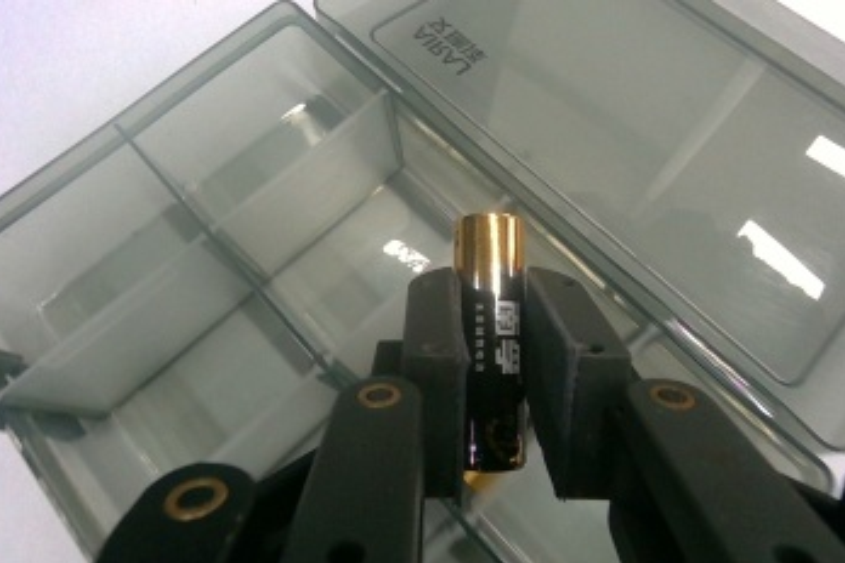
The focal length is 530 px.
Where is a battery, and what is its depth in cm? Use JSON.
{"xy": [489, 328], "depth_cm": 10.0}
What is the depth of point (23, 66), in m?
0.208
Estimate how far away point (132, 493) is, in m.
0.156
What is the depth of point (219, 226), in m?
0.138
